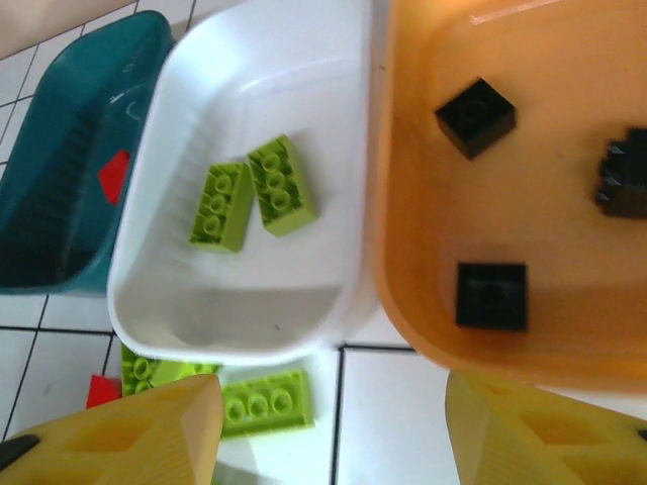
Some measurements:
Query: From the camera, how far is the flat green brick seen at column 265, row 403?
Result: It's roughly 23.1 centimeters from the lens.
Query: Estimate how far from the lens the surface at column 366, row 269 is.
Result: 17.9 centimeters.
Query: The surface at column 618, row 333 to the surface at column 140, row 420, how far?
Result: They're about 20.0 centimeters apart.
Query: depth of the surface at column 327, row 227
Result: Somewhere near 26.4 centimeters.
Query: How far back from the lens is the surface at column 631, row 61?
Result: About 21.6 centimeters.
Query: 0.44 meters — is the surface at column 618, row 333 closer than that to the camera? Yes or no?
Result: Yes.
